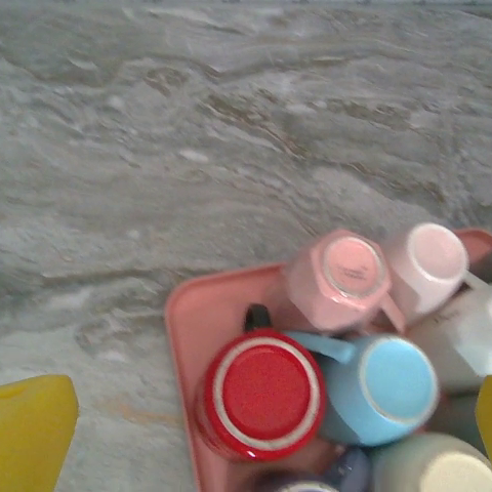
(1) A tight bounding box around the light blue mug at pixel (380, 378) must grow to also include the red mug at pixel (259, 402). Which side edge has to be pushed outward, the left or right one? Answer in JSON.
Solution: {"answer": "left"}
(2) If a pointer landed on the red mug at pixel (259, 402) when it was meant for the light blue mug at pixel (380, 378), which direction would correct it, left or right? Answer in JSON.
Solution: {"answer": "right"}
